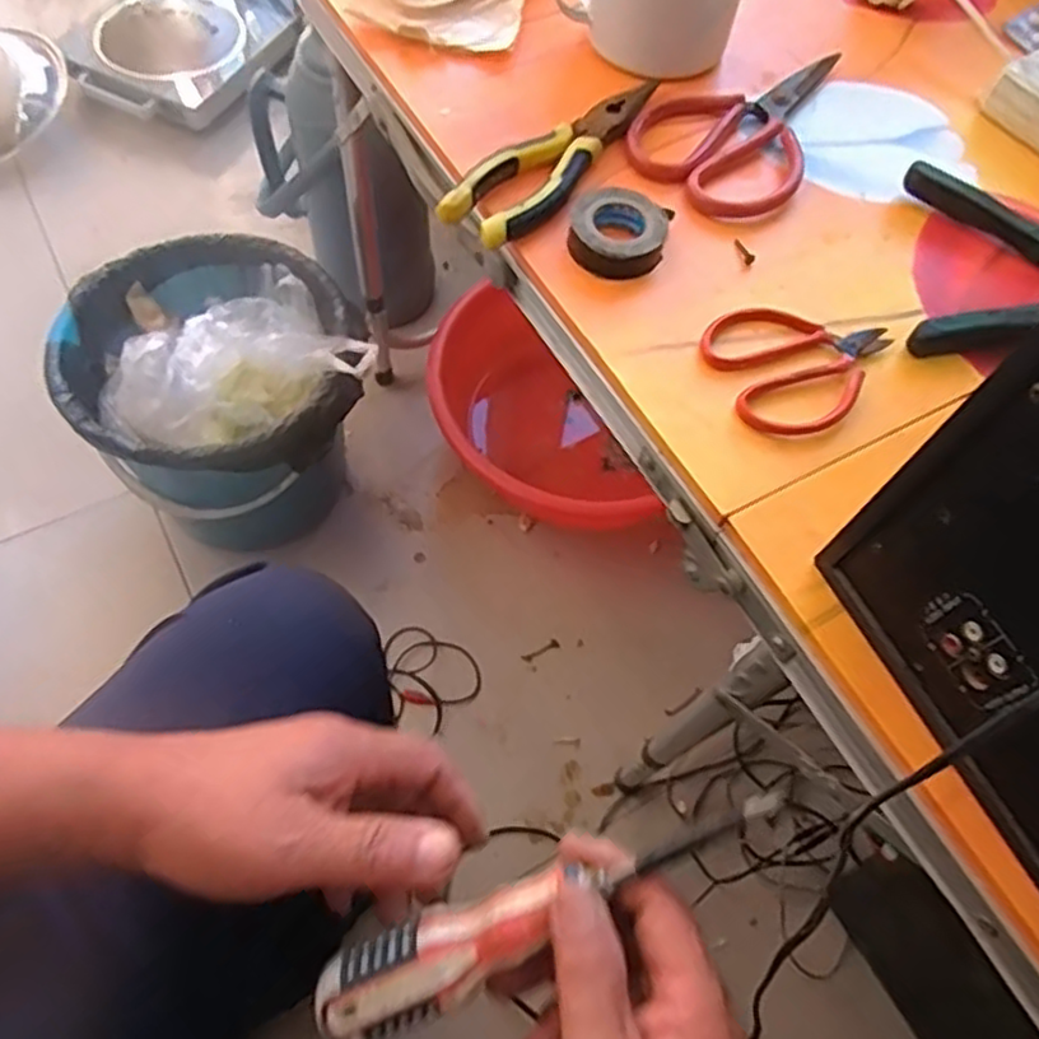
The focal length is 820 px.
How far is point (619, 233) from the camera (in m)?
0.457
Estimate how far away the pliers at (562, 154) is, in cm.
49.7
